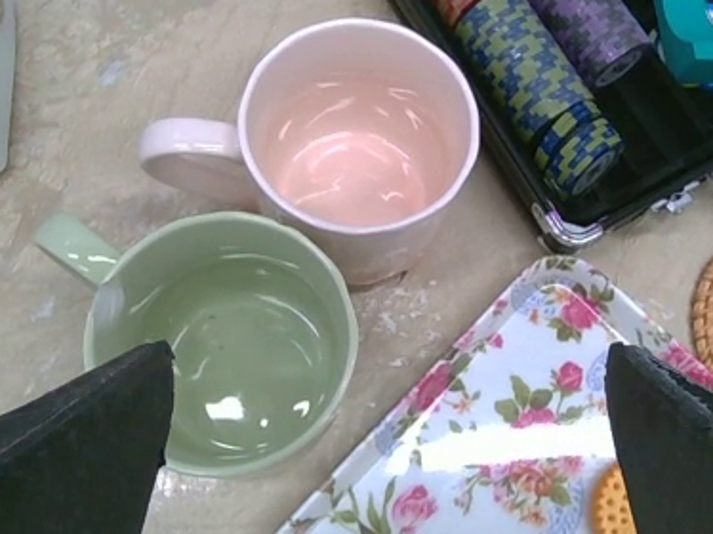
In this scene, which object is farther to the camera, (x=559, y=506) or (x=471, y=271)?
(x=471, y=271)

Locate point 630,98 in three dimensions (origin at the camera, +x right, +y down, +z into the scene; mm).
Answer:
(138, -85, 361)

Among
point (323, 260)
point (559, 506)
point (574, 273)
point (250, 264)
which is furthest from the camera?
point (574, 273)

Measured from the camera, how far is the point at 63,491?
108 millimetres

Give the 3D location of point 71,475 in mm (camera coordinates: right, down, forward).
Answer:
(-40, 29, 110)

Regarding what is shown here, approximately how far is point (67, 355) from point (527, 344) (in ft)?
0.66

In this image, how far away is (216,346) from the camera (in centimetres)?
32.4

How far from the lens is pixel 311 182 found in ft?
1.15

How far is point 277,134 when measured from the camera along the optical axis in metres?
0.31

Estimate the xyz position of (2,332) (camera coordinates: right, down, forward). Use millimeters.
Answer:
(-150, 28, 333)

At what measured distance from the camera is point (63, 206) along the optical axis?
0.35 meters

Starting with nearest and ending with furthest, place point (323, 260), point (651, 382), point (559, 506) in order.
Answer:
point (651, 382)
point (323, 260)
point (559, 506)

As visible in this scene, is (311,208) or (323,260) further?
(311,208)

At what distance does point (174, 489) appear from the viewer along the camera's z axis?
0.32m

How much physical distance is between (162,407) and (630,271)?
266mm

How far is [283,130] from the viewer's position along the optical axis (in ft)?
1.04

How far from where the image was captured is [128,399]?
130mm

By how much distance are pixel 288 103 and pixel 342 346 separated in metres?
0.11

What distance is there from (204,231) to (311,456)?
114 millimetres

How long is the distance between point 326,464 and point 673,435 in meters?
0.23

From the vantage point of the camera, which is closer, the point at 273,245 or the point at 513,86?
the point at 273,245

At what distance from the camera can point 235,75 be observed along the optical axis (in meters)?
0.37

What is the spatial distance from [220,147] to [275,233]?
41 millimetres
